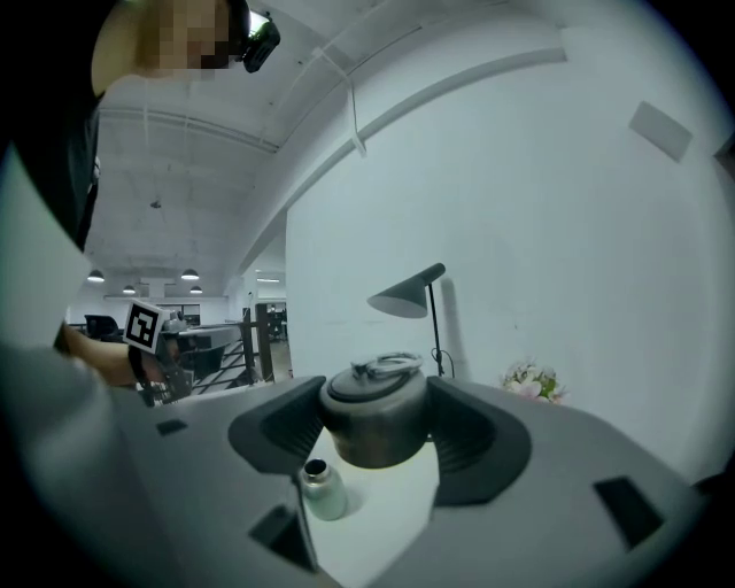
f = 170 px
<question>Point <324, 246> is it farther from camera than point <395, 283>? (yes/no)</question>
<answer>Yes</answer>
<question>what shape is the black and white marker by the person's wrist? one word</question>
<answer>Square</answer>
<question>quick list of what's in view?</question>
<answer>metal pot with lid, pale green bottle, desk lamp, flowers, gripper, person's arms</answer>
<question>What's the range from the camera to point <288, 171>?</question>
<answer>1.659 m</answer>
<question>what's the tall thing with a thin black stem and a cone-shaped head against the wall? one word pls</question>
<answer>Lamp</answer>
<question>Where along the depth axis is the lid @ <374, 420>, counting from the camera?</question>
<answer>0.077 m</answer>
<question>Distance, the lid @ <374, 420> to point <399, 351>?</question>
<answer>0.658 m</answer>
